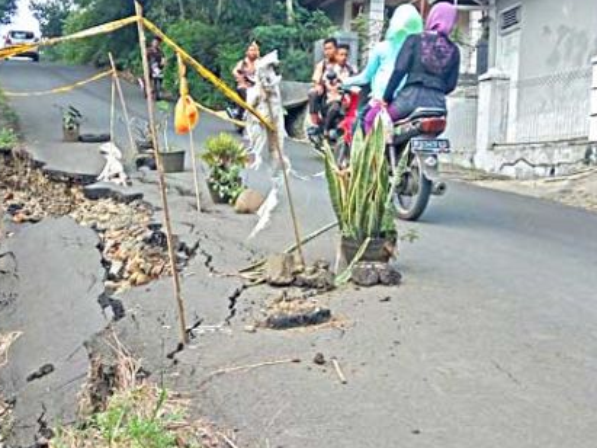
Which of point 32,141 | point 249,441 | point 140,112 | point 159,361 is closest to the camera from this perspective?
point 249,441

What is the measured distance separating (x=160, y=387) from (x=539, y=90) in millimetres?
11616

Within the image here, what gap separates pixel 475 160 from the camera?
1646cm

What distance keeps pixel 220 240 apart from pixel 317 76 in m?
4.39

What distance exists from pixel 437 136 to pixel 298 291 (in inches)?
104

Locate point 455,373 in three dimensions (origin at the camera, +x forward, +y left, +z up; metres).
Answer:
(4.61, -0.72, -0.69)

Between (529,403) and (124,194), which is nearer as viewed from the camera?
(529,403)

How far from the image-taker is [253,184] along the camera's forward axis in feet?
34.9

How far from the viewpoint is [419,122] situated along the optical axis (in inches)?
311

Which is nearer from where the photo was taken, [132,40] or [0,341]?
[0,341]

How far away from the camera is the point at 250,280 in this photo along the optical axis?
247 inches

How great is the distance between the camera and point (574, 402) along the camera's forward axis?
4.29 meters

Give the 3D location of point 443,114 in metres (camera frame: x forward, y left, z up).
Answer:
(8.03, -1.15, 0.87)

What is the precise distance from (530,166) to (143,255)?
883 centimetres

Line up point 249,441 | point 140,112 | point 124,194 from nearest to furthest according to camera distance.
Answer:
point 249,441
point 124,194
point 140,112

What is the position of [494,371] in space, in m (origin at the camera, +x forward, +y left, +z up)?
(4.64, -0.91, -0.69)

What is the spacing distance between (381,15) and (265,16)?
10.7 feet

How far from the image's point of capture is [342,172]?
246 inches

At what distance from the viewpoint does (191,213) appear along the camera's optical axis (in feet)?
28.6

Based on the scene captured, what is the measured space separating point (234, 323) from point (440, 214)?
424cm

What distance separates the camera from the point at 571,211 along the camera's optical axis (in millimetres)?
10558

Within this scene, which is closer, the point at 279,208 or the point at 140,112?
the point at 279,208

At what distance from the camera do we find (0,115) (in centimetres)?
1529
